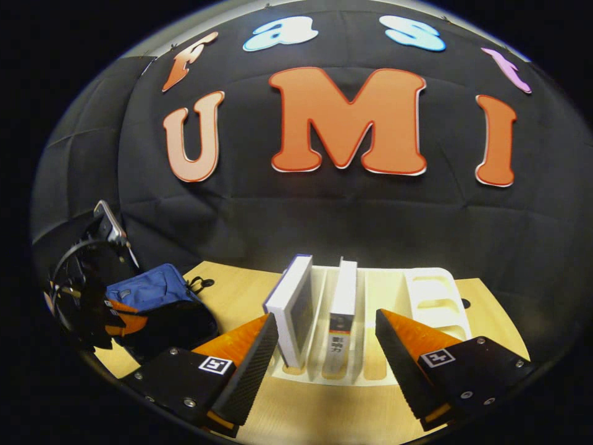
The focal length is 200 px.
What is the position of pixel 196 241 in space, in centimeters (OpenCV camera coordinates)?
(-39.5, 8.2, 70.2)

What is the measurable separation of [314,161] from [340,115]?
0.135m

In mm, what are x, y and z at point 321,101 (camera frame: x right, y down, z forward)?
(46, -306, 363)

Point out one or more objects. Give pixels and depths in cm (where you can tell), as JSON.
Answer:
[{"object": "cream bookshelf", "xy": [428, 293], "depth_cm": 28.1}, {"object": "grey book", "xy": [344, 303], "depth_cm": 21.7}, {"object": "blue-covered book", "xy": [291, 305], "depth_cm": 24.9}, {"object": "schoolbag", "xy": [153, 290]}]

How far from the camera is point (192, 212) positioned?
629 mm

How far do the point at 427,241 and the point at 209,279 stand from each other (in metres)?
0.729

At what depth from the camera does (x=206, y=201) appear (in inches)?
23.37

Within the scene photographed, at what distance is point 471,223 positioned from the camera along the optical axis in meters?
0.380

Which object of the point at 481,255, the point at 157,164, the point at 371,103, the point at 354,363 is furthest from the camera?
the point at 157,164

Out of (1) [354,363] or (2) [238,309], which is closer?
(1) [354,363]

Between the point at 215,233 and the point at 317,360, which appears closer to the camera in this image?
the point at 317,360

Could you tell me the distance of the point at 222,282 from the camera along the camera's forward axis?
0.646m

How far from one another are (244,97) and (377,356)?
2.496 ft

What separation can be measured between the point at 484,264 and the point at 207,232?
0.974m

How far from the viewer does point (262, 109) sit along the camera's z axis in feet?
1.337

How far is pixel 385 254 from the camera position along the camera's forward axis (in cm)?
51.1

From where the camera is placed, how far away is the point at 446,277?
11.53 inches

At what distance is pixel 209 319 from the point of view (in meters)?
0.408
